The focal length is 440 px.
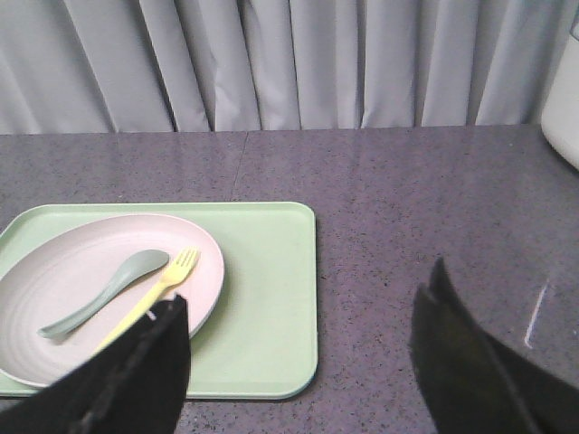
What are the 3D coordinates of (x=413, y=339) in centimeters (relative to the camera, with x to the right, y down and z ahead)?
(3.2, 3.3, 11.2)

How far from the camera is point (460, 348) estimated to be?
0.09 m

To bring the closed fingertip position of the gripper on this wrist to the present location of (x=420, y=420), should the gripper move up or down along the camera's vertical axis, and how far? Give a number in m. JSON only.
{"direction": "down", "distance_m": 0.134}

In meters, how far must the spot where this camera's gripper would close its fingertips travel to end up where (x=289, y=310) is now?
0.33

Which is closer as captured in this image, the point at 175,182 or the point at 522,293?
the point at 522,293

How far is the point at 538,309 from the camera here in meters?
0.43

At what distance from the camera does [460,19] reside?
64.5 cm

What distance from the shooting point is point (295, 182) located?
63.5 cm

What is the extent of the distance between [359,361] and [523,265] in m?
0.22

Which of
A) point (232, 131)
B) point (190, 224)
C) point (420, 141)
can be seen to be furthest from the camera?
point (232, 131)

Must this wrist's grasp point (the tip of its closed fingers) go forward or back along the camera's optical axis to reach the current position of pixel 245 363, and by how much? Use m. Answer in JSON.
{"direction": "forward", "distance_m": 0.277}

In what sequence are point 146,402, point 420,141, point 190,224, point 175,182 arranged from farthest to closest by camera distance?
point 420,141
point 175,182
point 190,224
point 146,402

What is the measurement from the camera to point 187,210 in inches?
22.91

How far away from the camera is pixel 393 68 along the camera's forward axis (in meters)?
0.70

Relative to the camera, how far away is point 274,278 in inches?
18.71

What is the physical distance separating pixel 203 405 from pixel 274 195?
0.30 m

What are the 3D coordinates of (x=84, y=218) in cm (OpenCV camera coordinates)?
(-26.2, 1.5, 58.2)

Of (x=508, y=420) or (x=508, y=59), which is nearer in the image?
(x=508, y=420)

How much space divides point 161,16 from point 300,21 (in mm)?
206

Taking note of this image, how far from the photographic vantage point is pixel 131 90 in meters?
0.74

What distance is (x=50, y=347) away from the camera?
0.41 meters

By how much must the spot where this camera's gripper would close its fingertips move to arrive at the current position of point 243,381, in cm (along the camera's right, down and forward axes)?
(-3.9, 11.6, 26.3)

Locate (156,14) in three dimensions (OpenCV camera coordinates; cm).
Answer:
(-19.1, -28.3, 66.2)

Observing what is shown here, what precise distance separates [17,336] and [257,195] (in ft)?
1.04

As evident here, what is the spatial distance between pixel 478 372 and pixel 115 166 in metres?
0.69

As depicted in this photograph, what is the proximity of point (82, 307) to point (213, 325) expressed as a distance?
0.430ft
